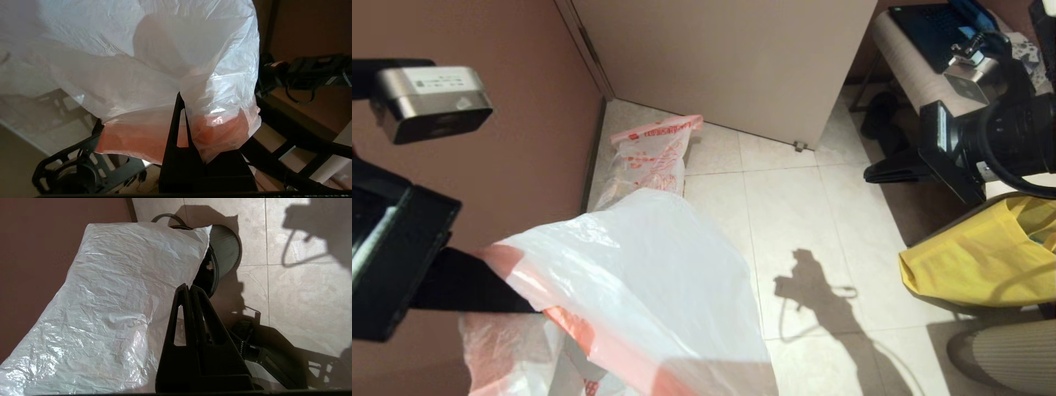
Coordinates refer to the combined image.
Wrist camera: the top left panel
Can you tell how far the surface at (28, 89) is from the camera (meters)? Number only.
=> 0.691
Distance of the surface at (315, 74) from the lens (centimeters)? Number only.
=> 46.6
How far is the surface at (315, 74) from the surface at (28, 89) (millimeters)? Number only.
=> 976
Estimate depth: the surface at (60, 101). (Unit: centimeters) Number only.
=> 78.7
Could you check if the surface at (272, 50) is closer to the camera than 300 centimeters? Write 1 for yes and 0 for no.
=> 1
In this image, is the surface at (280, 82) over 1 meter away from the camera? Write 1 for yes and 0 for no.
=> 0
